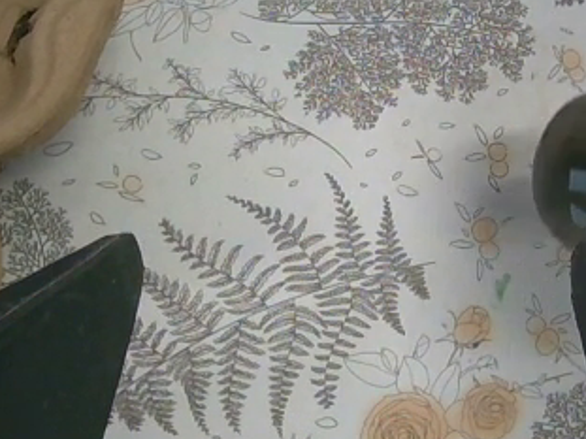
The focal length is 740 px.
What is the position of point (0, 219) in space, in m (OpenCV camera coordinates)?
(-0.114, 0.000, 0.301)

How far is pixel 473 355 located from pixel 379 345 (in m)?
0.04

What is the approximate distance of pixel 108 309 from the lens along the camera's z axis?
13.8cm

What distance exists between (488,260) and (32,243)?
0.20 meters

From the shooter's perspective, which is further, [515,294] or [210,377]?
[515,294]

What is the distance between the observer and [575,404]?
1.125ft

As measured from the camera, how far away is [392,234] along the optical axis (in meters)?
0.33

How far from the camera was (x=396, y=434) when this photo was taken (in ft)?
1.07

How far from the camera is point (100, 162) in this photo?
307 mm

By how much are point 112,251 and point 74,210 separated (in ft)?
0.57

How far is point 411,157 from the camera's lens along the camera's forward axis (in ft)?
1.08

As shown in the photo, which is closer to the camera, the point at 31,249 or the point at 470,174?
the point at 31,249

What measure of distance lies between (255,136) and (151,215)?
5.4 cm

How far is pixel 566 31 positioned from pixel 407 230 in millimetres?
127

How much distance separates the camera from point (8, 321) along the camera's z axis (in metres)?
0.10

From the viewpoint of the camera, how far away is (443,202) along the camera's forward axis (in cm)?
33.3

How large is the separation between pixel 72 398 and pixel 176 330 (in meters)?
0.19

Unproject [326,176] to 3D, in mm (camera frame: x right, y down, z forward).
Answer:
(15, -19, 323)

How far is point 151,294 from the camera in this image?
1.018 ft

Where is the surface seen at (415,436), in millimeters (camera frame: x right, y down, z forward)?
(55, 95, 329)

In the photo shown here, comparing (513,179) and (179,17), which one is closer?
(179,17)
